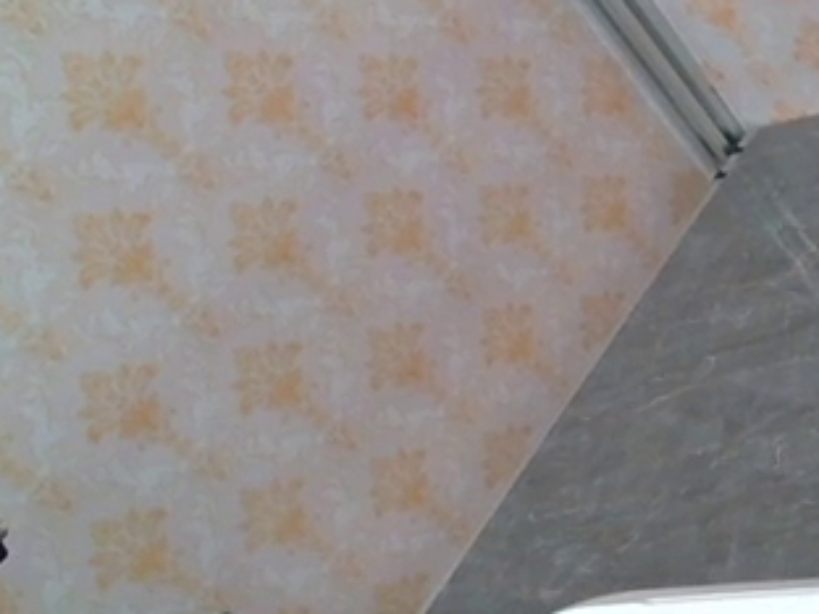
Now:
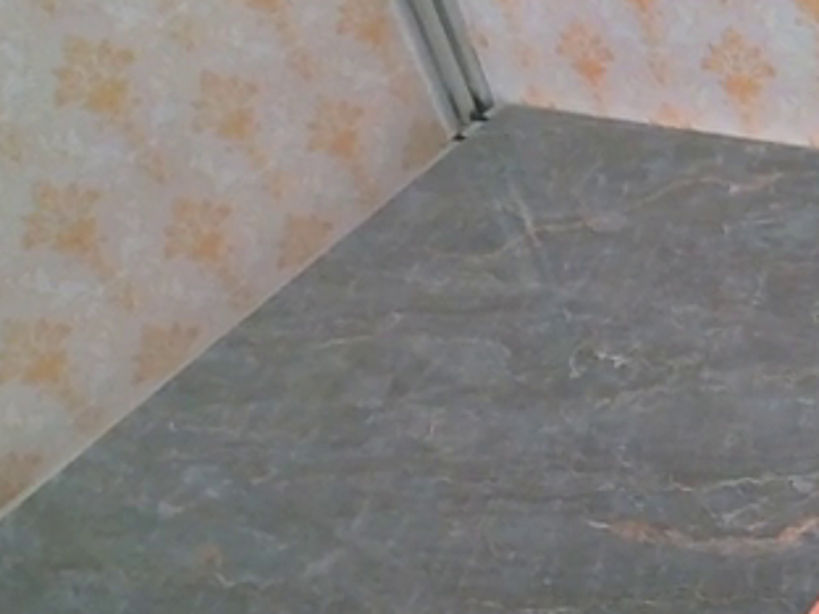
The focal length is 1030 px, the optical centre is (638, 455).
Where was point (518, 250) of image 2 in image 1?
[812, 261]
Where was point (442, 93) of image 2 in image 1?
[693, 138]
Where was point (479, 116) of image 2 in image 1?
[733, 149]
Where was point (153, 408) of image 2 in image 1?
[512, 504]
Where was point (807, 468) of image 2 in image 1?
out of view
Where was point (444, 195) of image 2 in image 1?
[723, 232]
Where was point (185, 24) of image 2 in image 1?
[456, 152]
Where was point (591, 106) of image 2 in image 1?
out of view
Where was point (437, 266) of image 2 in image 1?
[736, 300]
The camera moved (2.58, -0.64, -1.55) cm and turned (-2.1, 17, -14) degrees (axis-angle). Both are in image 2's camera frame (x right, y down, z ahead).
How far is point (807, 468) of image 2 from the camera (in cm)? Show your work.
Match in image 1: out of view, so can't triangulate
Depth ~ 47.9 cm
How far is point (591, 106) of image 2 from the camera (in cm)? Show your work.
Match in image 1: out of view, so can't triangulate
Depth ~ 81.6 cm
